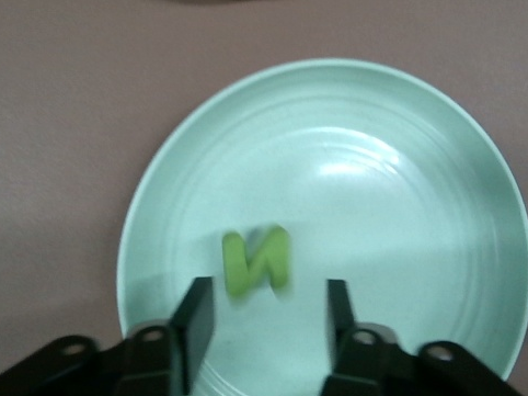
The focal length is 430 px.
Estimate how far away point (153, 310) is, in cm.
19.1
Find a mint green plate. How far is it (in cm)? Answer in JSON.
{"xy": [396, 198], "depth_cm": 22.5}
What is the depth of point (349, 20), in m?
0.231
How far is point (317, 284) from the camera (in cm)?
21.5
